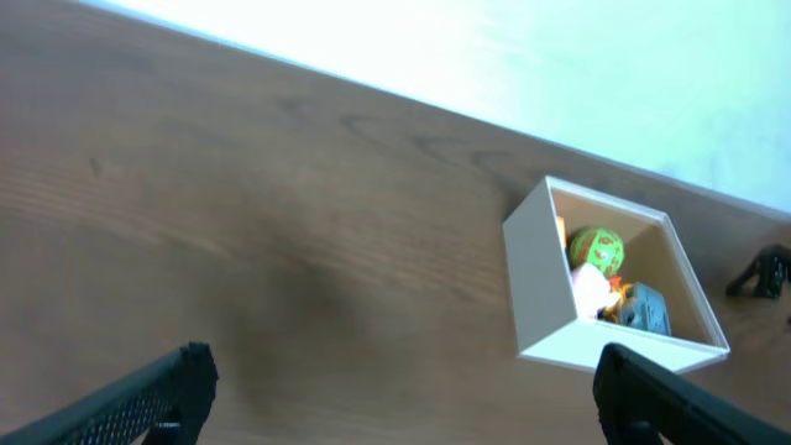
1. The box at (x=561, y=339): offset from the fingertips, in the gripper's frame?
Move the gripper 164 millimetres to the right, 209 millimetres down and 238 millimetres forward.
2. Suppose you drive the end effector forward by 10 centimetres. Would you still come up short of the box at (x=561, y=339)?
Yes.
